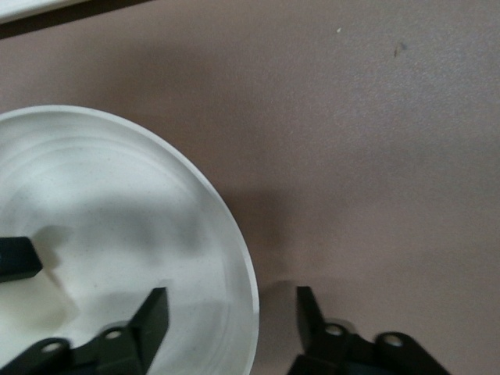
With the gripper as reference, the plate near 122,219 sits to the left.
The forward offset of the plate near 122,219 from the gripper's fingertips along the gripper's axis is 0.008 m.
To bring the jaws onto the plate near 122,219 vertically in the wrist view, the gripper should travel 0.042 m up.
